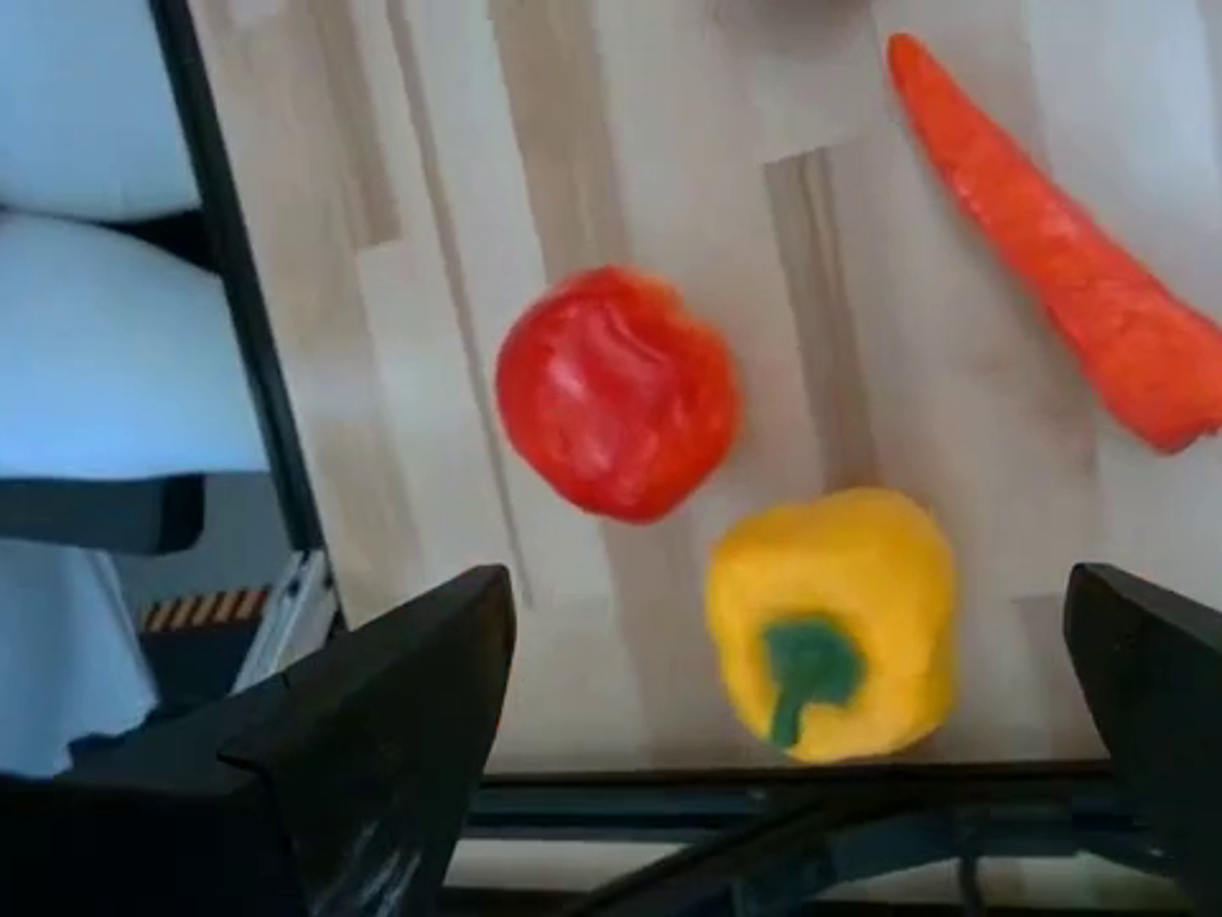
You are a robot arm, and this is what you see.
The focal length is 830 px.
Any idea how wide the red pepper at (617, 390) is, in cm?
About 7.7 cm.

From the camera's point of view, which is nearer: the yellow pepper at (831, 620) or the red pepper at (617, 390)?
The yellow pepper.

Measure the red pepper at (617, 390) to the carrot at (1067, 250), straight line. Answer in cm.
About 13.1 cm.

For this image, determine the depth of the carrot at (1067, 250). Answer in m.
About 0.220 m.

